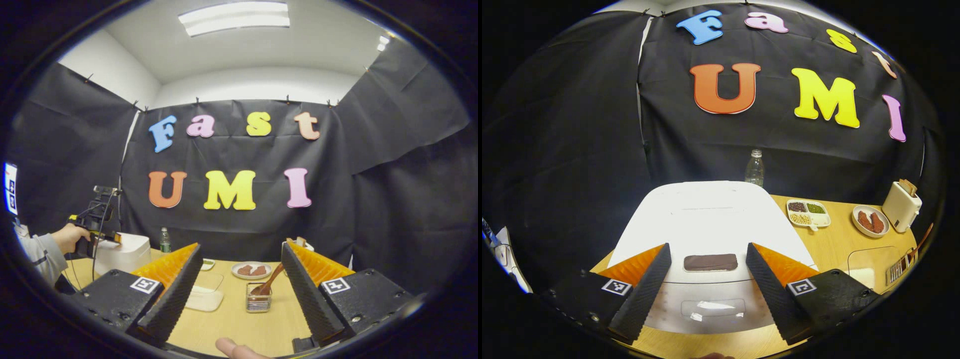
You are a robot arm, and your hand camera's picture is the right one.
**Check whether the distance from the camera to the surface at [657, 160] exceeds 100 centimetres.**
No.

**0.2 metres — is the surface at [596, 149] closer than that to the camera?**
No.

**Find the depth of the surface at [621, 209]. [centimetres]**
I'd estimate 67 centimetres.

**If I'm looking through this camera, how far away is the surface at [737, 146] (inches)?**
26 inches.

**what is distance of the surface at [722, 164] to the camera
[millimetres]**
I'd say 702 millimetres.

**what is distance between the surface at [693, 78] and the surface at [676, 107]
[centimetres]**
I'd say 18 centimetres.

